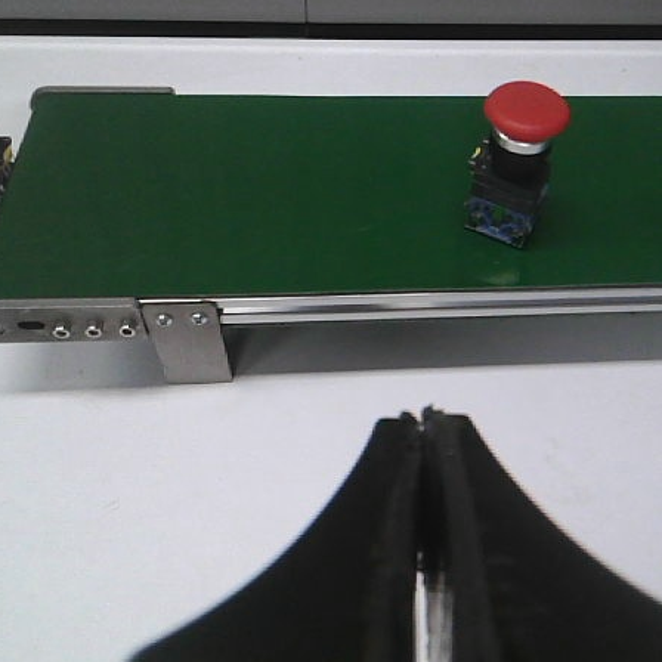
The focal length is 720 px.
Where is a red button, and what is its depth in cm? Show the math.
Pixel: (529, 113)
Edges: (485, 112), (569, 112)
Size in pixels = 569 - 485 = 84 px
Actual size ~ 3.9 cm
Depth = focal length * actual size / size in pixels = 720 * 3.9 / 84 = 33.4 cm
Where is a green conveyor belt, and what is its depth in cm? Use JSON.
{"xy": [142, 194], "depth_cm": 38.1}
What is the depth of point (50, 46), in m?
0.557
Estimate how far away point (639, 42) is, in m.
0.629
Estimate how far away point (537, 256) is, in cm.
37.5
